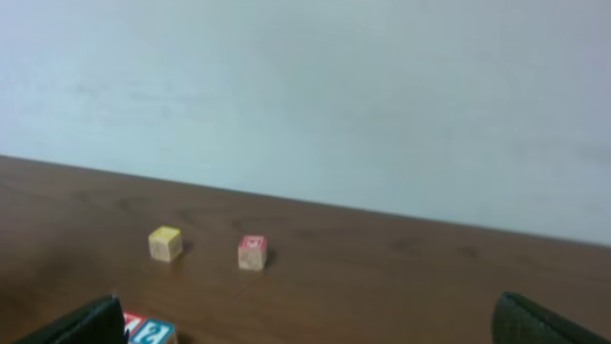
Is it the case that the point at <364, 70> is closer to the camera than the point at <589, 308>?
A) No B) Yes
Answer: A
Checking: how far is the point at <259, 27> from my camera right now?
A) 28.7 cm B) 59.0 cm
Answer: B
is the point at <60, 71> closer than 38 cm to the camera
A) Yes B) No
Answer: B
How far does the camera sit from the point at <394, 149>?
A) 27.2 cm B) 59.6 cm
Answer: B
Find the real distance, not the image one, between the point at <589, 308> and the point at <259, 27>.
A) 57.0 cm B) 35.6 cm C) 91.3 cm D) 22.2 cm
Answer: A
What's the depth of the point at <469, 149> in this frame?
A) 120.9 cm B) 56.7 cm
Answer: B
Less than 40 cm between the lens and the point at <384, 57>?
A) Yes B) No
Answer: B
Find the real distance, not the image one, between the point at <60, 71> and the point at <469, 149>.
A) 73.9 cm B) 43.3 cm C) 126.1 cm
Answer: A
